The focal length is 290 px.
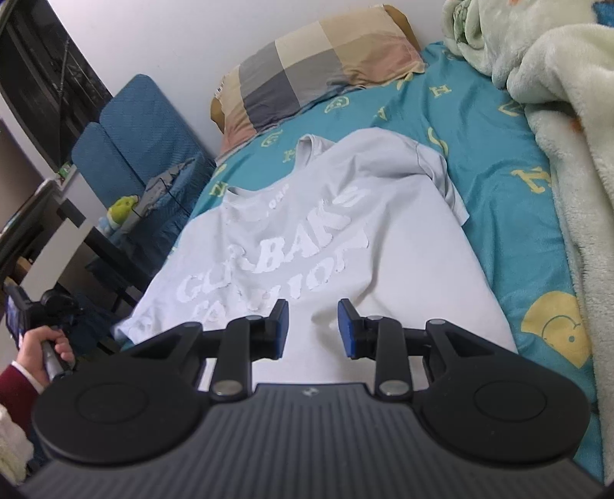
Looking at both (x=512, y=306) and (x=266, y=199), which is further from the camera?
(x=266, y=199)

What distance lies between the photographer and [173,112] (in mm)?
1142

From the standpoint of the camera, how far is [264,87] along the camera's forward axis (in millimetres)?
842

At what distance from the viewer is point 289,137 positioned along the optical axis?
2.198 feet

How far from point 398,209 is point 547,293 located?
168mm

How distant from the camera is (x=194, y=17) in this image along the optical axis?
853 mm

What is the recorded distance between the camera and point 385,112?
1.733 ft

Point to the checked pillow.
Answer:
(315, 65)

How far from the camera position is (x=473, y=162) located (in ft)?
1.06

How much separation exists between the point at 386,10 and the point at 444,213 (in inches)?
38.37

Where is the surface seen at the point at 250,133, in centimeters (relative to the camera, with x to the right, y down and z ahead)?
(-19.8, -33.9, 86.4)

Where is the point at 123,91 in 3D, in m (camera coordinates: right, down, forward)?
(-0.907, -0.707, 1.017)

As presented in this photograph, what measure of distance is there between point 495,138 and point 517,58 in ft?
0.42

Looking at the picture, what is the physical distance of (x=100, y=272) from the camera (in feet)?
3.64

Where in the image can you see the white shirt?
(345, 246)

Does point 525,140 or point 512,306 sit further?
point 525,140

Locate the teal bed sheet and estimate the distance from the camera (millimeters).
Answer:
(495, 154), 304 millimeters

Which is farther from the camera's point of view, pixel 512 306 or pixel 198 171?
pixel 198 171

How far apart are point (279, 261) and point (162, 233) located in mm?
887

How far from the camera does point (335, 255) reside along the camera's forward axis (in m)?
0.28
